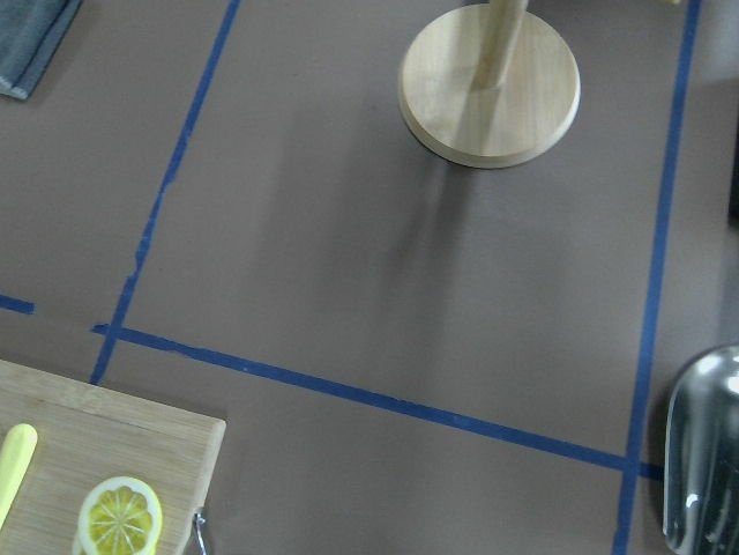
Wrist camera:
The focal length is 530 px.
what is distance between the spot at 543,364 and the spot at 455,317
(Unit: meters) Tell me briefly.
Around 0.073 meters, point to point.

Give a pixel on a metal scoop, and its distance along the optical axis in meters.
704,464, 0.352 meters

Please determine how far apart the spot at 252,302 and the spot at 57,185 are. (Unit: meters) Tell me briefly.
About 0.206 meters, straight-line.

